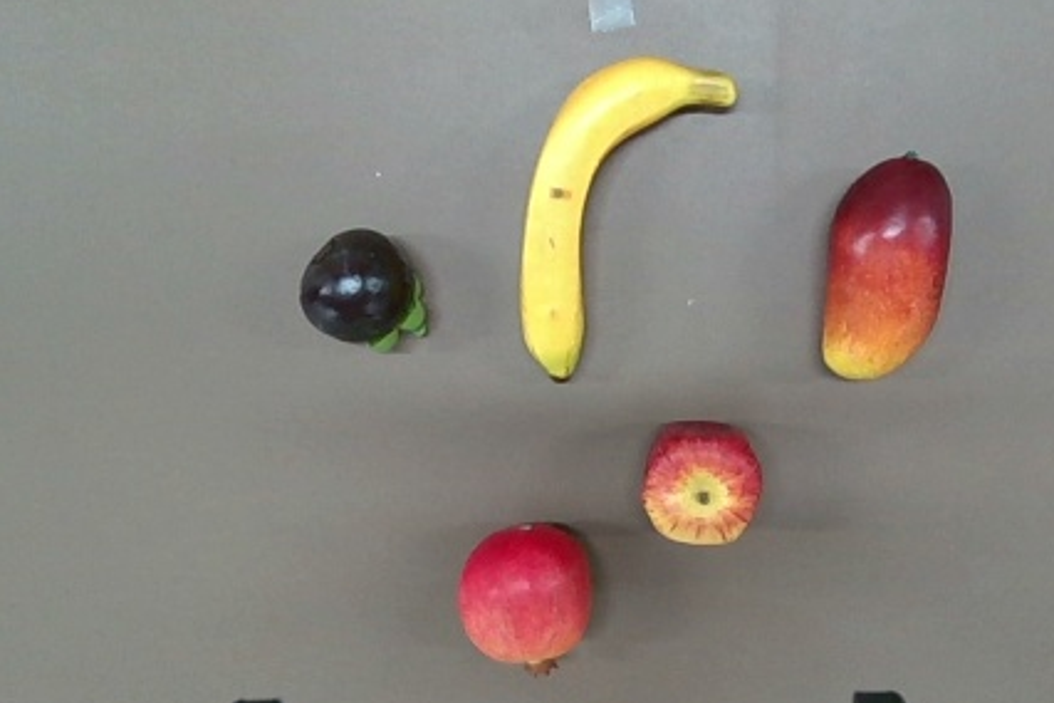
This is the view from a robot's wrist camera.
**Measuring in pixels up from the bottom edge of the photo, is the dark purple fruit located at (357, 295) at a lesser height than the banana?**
yes

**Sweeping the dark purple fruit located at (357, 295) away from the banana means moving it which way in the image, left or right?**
left

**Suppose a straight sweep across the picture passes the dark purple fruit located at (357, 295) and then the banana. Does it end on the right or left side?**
right

